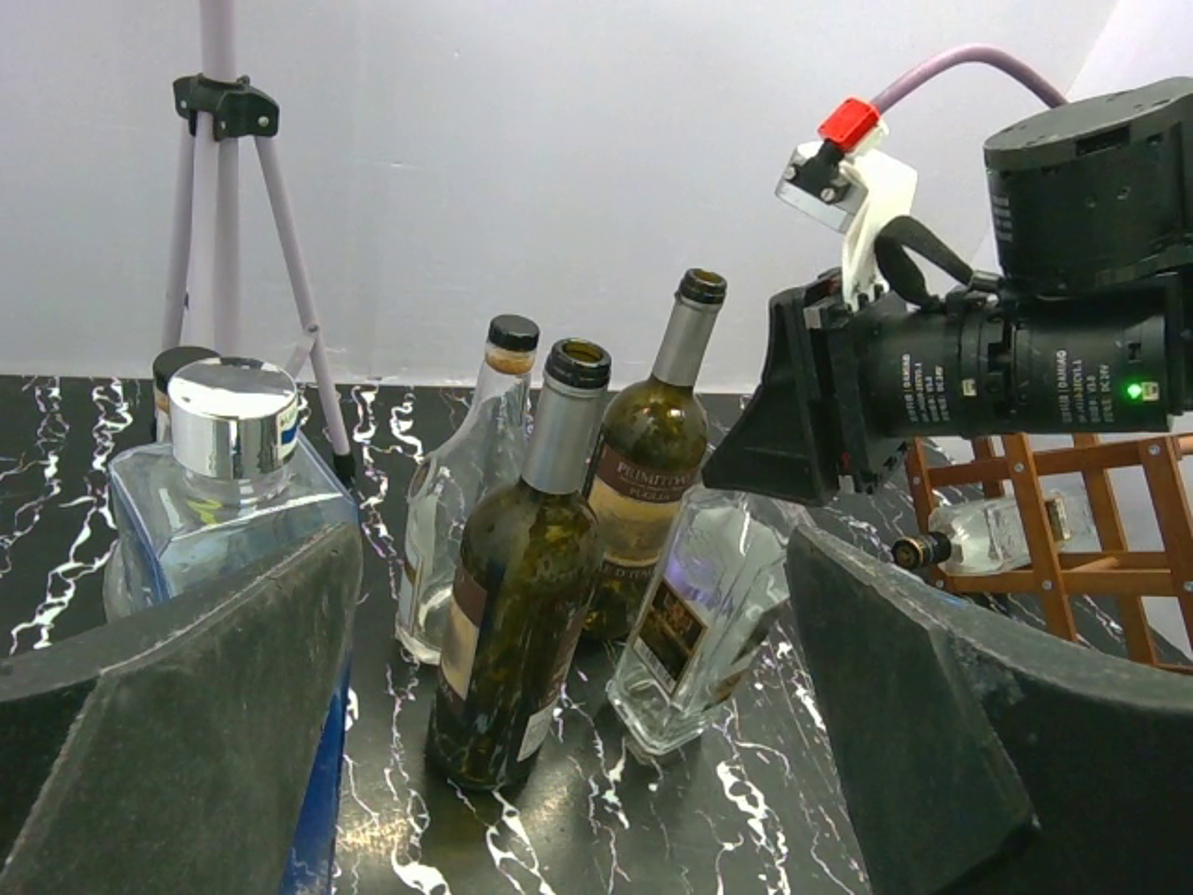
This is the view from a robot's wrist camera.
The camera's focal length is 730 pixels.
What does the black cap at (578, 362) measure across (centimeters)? That'd be about 2.7 cm.
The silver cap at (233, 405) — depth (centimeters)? It's about 20.2 cm away.
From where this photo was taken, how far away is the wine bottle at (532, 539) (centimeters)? Looks like 35.2 cm.
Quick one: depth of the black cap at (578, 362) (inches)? The camera is 12.3 in from the black cap at (578, 362).
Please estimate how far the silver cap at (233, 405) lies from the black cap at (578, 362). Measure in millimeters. It comes to 148 mm.
